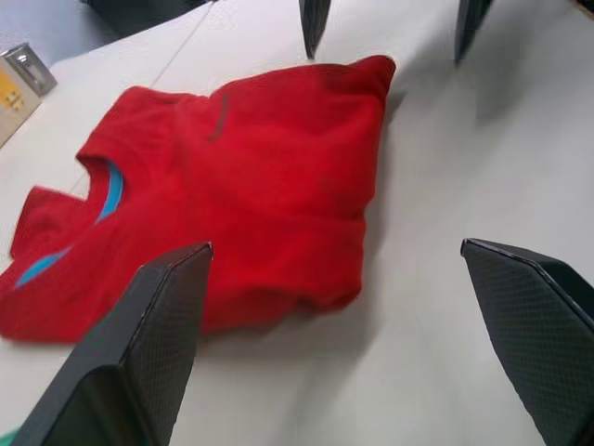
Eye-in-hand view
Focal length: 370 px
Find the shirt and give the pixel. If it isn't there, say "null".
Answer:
(232, 177)
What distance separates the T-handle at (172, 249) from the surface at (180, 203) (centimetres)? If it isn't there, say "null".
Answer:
null
